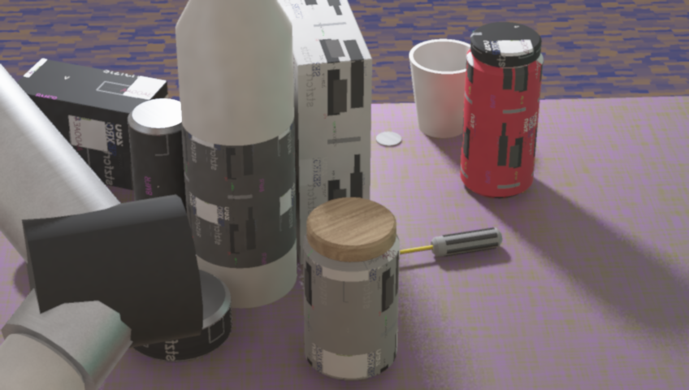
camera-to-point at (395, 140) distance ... 147 centimeters
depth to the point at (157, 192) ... 127 centimeters
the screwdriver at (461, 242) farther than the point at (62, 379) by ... 36 centimeters
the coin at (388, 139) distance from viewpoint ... 148 centimeters
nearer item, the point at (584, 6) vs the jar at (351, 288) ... the jar at (351, 288)
